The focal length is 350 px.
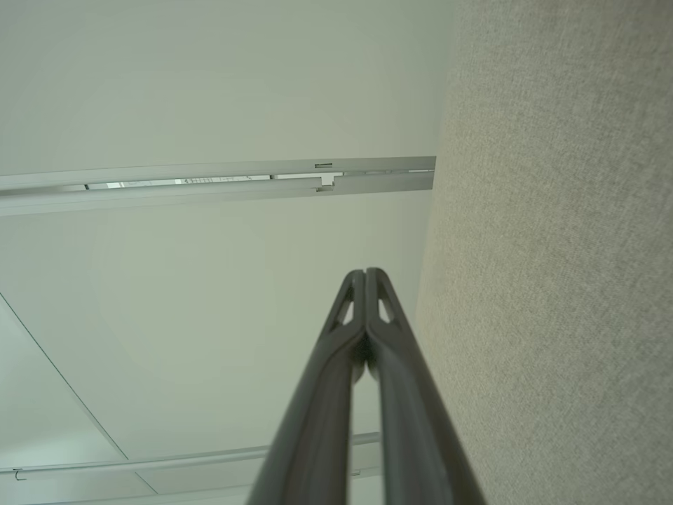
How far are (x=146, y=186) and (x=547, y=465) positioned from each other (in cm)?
56.7

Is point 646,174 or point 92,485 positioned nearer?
point 646,174

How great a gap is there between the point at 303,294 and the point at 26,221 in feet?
1.485

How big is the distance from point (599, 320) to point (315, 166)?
44.5cm

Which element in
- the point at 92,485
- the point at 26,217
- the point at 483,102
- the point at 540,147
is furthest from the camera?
the point at 92,485

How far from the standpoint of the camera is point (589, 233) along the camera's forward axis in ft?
0.512

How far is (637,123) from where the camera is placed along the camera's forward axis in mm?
129

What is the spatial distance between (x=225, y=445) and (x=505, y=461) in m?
0.850

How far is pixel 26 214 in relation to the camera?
0.536 meters

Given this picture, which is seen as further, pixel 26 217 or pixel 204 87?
pixel 26 217

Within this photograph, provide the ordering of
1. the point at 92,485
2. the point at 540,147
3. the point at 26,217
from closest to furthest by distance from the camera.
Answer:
the point at 540,147, the point at 26,217, the point at 92,485

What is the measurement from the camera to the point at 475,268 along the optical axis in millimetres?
267

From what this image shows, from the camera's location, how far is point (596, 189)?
0.497 feet

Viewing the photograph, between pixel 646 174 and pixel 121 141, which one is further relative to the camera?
pixel 121 141

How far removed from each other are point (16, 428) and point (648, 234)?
116.5cm

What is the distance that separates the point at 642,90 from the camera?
0.413 ft

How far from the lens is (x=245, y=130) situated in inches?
19.63

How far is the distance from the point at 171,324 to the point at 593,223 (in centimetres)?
69.2

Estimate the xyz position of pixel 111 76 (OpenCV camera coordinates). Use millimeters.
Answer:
(-289, -226, 449)

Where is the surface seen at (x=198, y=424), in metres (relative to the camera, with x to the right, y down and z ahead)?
(-0.330, 0.413, 0.844)

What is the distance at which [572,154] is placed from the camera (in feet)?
0.540

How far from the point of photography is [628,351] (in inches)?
5.40

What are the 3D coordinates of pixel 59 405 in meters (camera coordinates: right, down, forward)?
(-0.604, 0.334, 0.767)
